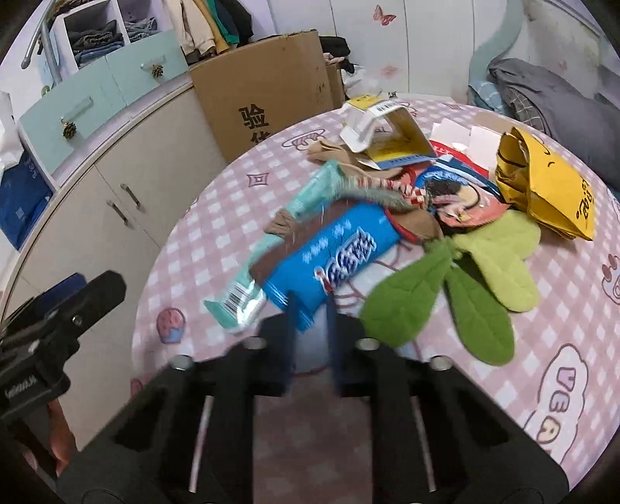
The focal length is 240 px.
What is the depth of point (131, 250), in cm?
60.2
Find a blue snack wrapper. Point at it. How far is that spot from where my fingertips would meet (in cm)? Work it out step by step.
Where the fingertips would meet: pixel (313, 304), depth ≈ 12.9 cm
Blue snack wrapper: pixel (353, 240), depth ≈ 13.6 cm
Forward = object depth - fingertip depth = 13.6 - 12.9 = 0.7 cm
Right of the fingertips ≈ 2.3 cm
Down from the fingertips ≈ -3.5 cm
Straight-line distance = √(forward² + right² + down²) = √(0.7² + 2.3² + (-3.5)²) = 4.2 cm
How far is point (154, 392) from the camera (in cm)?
4.8
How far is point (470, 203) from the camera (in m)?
0.122
